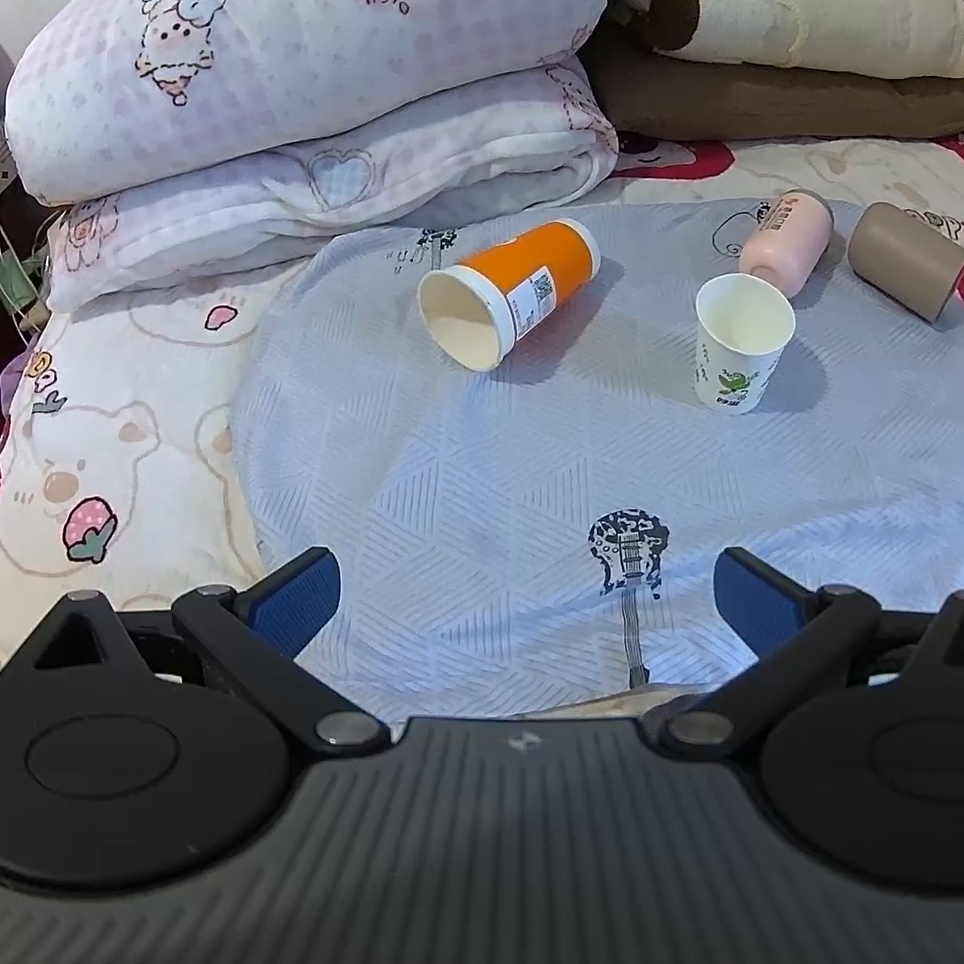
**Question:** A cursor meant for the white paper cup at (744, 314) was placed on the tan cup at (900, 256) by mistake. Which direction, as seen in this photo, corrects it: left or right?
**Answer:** Left

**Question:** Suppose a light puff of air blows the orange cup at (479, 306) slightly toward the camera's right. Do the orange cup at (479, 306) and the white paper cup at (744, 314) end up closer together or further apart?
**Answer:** Closer together

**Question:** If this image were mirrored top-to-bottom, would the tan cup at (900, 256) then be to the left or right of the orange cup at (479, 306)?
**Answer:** Right

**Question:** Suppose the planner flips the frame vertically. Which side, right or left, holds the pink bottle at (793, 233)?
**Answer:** Right

